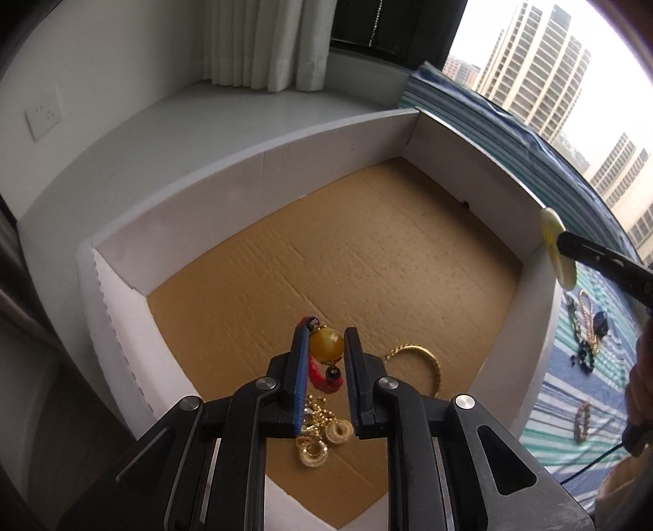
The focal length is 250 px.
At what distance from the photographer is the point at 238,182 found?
21.1cm

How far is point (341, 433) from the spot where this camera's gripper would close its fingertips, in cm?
11.2

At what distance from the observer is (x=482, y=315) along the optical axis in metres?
0.26

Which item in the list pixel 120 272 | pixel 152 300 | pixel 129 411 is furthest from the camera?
pixel 152 300

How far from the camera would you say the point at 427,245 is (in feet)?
0.99

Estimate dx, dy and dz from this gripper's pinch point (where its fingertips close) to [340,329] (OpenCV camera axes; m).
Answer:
(0.016, 0.021, 0.099)

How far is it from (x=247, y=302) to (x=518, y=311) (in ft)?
1.03

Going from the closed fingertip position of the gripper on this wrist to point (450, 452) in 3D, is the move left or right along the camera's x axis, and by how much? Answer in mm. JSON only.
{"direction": "right", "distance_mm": 37}

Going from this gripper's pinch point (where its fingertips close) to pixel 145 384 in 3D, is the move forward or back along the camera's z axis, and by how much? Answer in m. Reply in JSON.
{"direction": "back", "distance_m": 0.031}

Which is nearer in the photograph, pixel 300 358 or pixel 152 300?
pixel 300 358

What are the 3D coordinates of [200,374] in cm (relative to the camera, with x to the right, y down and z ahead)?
(-10.8, 9.1, 18.8)

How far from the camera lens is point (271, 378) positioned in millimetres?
78

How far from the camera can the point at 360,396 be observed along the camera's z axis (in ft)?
0.24

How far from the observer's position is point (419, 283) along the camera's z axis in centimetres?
27.1

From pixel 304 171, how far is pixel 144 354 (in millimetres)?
240

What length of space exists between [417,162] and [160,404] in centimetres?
46.4

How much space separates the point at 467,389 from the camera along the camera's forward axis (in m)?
0.21

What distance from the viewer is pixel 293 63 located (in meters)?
0.47

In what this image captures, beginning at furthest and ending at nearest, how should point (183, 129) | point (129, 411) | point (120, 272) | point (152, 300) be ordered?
point (183, 129) > point (152, 300) > point (120, 272) > point (129, 411)

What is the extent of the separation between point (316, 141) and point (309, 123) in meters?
0.25

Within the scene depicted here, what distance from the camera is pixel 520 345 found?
0.607ft

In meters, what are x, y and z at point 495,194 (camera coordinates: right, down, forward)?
(0.266, -0.118, 0.312)

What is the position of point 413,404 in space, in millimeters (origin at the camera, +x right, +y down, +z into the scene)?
(27, 40, 65)

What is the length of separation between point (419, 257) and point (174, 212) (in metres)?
0.27

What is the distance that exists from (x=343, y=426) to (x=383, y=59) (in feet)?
2.59

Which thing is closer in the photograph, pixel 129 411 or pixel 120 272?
pixel 129 411

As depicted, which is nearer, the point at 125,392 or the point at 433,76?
the point at 125,392
